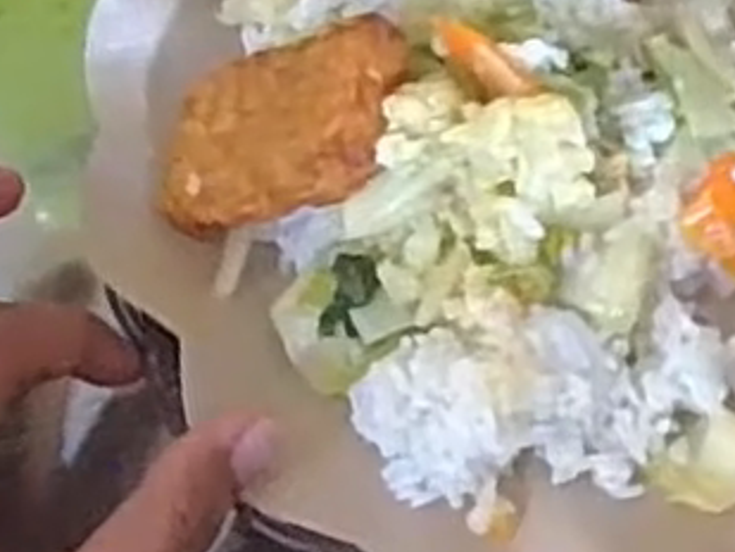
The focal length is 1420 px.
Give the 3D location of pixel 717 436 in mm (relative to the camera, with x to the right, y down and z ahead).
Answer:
(73, 33, 293)

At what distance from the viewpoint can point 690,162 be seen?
294mm

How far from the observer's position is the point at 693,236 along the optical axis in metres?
0.291

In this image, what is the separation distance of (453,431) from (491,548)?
2.6cm

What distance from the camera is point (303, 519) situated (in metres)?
0.296

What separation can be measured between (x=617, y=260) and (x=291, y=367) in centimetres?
7.5

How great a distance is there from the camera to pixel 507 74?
27.9 centimetres

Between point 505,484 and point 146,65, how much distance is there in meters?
0.129

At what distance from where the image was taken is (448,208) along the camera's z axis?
0.957ft

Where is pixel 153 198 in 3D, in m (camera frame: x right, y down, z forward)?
(-0.048, -0.018, 0.325)

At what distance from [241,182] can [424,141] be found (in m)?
0.043

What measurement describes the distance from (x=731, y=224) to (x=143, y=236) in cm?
12.9

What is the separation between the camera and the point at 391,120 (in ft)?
0.921

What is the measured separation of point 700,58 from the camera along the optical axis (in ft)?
1.021

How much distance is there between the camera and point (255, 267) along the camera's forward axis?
32.0cm

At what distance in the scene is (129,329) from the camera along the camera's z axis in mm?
312

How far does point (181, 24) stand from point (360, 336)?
9.2cm

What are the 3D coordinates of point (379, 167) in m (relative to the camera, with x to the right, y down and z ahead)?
(0.003, -0.022, 0.284)
